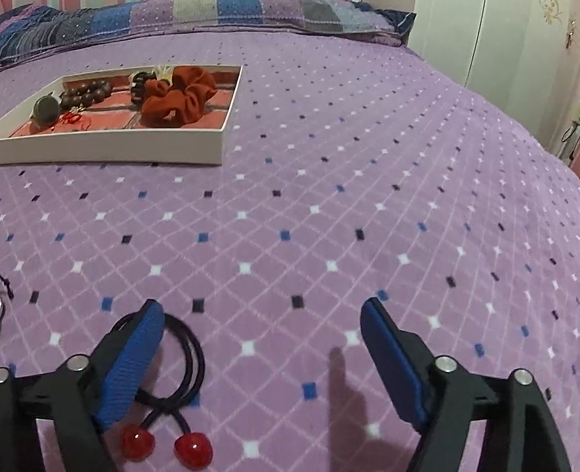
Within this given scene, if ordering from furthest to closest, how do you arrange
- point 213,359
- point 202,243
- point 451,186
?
point 451,186
point 202,243
point 213,359

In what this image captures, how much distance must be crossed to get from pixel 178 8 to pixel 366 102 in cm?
89.4

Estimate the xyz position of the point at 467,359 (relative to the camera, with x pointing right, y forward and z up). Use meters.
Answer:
(0.105, 0.142, -0.071)

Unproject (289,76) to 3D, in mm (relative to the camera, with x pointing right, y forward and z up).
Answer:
(4, 479, 279)

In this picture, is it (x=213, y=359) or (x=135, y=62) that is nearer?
(x=213, y=359)

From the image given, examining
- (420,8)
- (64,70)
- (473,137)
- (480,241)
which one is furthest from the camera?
(420,8)

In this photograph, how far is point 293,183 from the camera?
0.247 metres

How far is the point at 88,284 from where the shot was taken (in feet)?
0.488

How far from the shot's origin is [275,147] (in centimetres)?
28.9

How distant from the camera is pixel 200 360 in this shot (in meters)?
0.130

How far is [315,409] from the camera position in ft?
0.394

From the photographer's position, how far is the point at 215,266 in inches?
6.87

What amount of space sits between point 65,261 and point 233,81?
0.372m

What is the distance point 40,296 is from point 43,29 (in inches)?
52.91

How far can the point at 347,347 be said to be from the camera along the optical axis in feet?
0.477

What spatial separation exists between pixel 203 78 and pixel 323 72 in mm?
300

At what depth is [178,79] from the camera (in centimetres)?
30.8

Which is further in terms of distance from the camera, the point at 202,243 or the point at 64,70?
the point at 64,70

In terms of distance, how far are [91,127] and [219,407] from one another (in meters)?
0.345

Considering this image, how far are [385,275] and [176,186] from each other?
172mm

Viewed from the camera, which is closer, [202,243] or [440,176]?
[202,243]

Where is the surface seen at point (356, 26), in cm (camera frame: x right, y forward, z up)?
(29.8, 99.8, 85.0)

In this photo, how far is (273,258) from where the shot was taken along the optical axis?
0.185m
